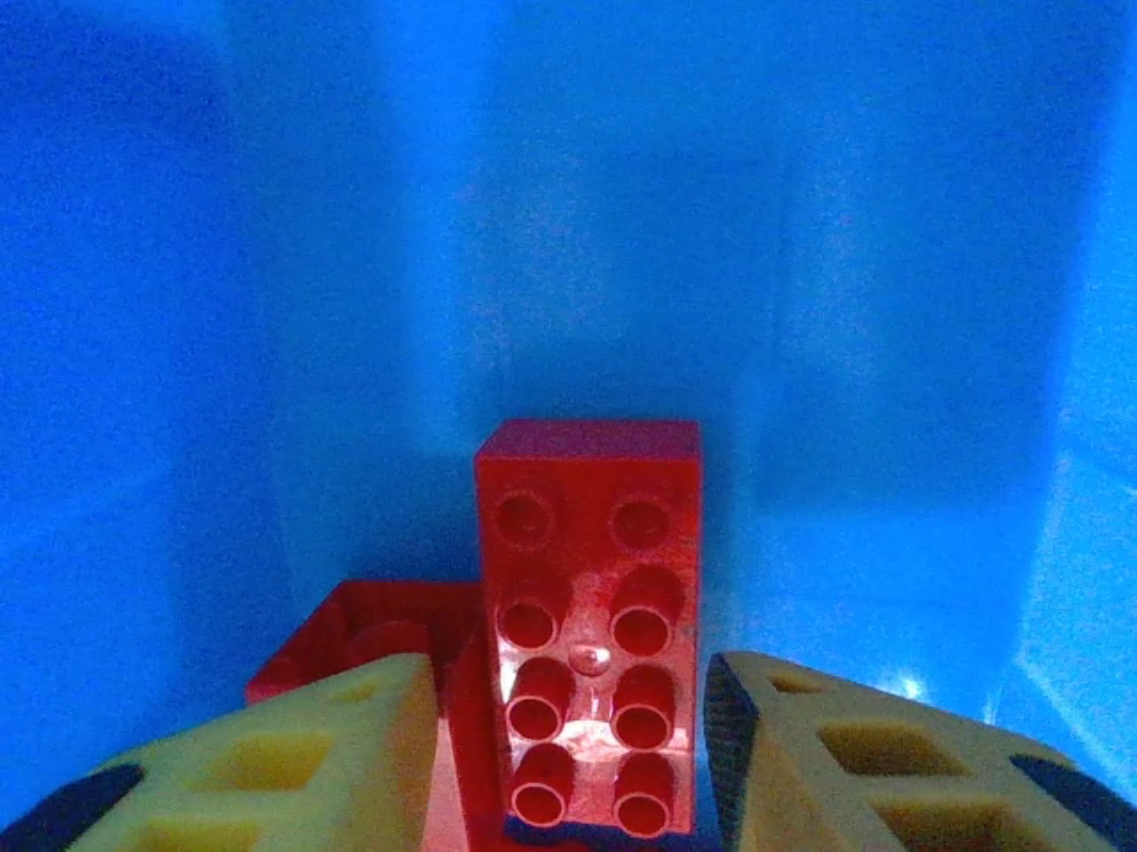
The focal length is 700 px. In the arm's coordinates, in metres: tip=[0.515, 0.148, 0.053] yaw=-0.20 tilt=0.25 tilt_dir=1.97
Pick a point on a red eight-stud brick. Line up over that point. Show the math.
Red eight-stud brick: pixel (587, 604)
Spot straight below the gripper: (579, 653)
Offset right in the picture ≈ 0.001 m
Offset up in the picture ≈ 0.008 m
Picture right, in the arm's axes = (cos(yaw), sin(yaw)) = (cos(-0.20), sin(-0.20)) = (0.980, -0.199)
Picture up, in the arm's axes = (-sin(yaw), cos(yaw)) = (0.199, 0.980)
Move = offset right × picture right + offset up × picture up = 0.001 × (0.980, -0.199) + 0.008 × (0.199, 0.980) = (0.003, 0.008) m
Goal = tip + move = (0.515, 0.148) + (0.003, 0.008) = (0.518, 0.156) m
Length of the move = √(0.003² + 0.008²) = 0.009 m
Lined up already (within 0.02 m)? 0.009 < 0.02, so yes
